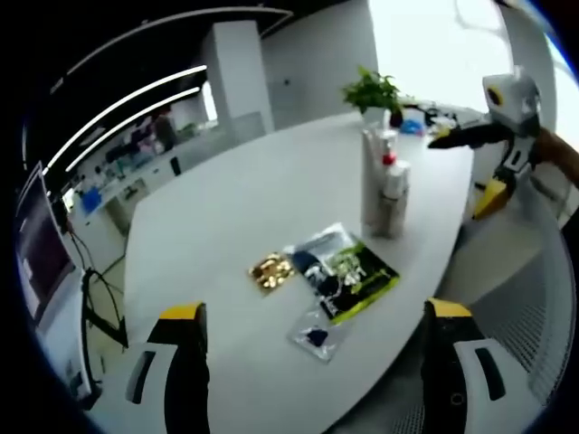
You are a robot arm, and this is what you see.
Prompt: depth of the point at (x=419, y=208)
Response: around 0.359 m

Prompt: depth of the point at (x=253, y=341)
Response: around 0.207 m

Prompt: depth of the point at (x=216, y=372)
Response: around 0.170 m

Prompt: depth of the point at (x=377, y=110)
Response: around 0.866 m

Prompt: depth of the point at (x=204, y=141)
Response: around 1.056 m

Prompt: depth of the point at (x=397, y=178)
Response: around 0.242 m

